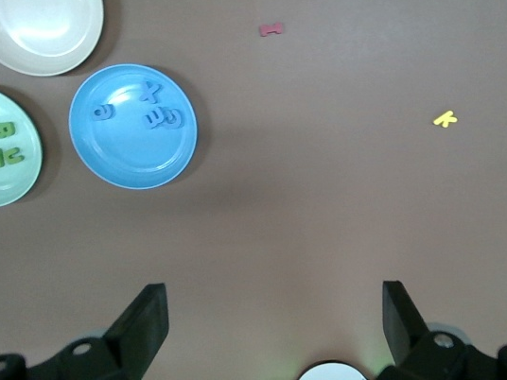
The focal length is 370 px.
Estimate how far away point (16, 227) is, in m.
0.625
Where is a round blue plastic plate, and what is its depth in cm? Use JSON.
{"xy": [132, 122], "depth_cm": 58.6}
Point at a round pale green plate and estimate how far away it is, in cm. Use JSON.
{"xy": [17, 138], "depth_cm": 58.5}
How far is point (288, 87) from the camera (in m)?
0.584
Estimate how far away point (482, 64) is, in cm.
58.1
